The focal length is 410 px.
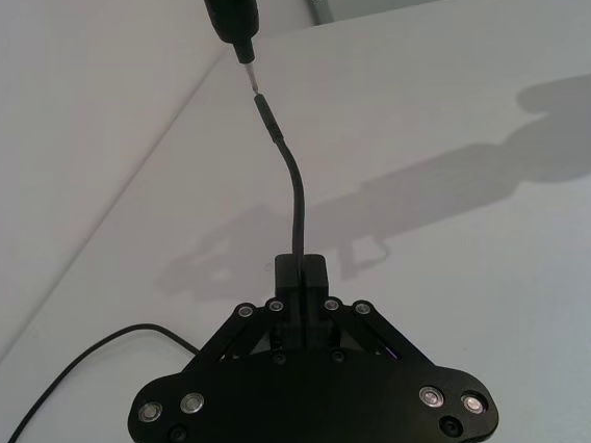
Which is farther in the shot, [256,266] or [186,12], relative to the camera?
[186,12]

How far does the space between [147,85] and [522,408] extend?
589mm

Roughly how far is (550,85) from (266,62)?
0.44 meters

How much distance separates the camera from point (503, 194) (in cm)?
35.0

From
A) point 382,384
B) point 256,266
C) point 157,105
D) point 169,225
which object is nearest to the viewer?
point 382,384

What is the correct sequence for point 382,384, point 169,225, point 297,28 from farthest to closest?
point 297,28 → point 169,225 → point 382,384

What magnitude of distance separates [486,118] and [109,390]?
0.44 metres

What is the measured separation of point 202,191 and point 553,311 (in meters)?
0.36

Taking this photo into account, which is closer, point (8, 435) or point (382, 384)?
point (382, 384)

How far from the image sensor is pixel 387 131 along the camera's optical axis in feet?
1.52

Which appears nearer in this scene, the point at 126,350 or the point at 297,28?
the point at 126,350

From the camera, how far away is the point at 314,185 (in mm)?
436

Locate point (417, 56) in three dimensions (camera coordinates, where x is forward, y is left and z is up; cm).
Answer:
(56.4, -16.9, 22.8)

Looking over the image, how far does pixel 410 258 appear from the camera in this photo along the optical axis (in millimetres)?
334

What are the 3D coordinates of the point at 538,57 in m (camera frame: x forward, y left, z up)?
(0.473, -0.281, 0.190)

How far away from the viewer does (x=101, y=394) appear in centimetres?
32.2

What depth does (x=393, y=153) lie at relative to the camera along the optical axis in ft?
1.42

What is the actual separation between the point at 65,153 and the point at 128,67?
168 mm

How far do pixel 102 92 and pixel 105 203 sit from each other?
5.76 inches

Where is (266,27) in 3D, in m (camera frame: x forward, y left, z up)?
(0.859, 0.061, 0.412)

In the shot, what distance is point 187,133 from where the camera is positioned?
1.960ft

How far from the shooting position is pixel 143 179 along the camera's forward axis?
54.1cm

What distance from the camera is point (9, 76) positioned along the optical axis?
0.42m
